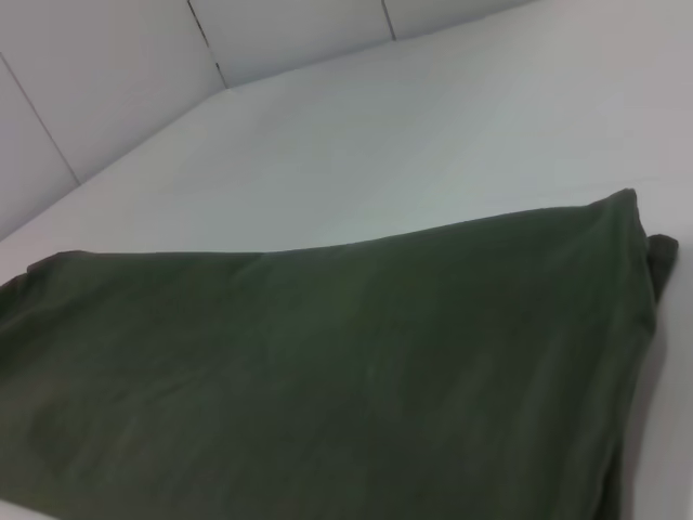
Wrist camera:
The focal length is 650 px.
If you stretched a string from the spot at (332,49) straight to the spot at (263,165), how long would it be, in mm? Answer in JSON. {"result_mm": 442}
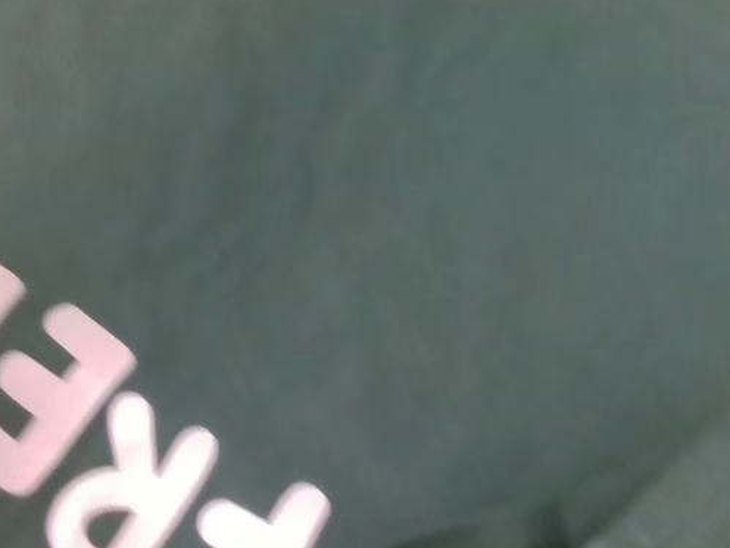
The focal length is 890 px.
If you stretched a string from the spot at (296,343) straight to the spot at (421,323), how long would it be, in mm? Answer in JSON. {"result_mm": 40}
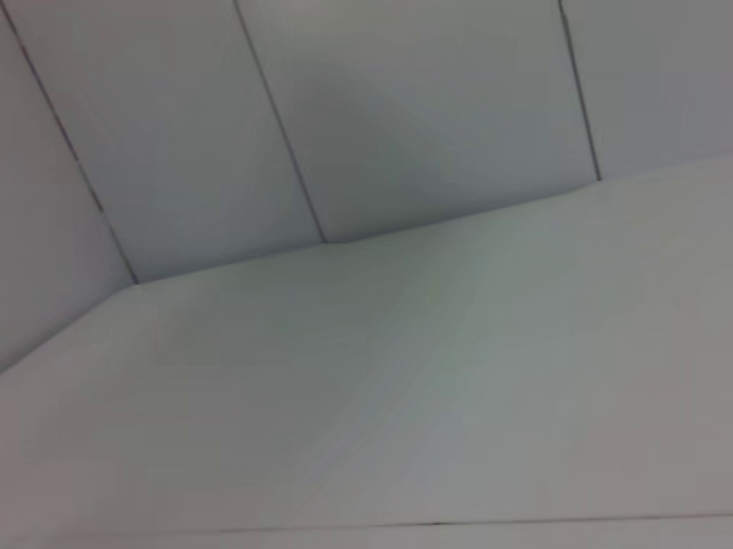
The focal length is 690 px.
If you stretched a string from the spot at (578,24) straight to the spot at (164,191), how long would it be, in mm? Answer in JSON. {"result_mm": 641}
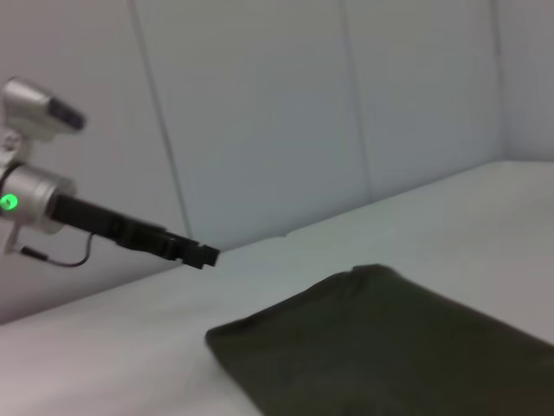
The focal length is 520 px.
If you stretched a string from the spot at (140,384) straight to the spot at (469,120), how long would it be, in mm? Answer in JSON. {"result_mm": 909}
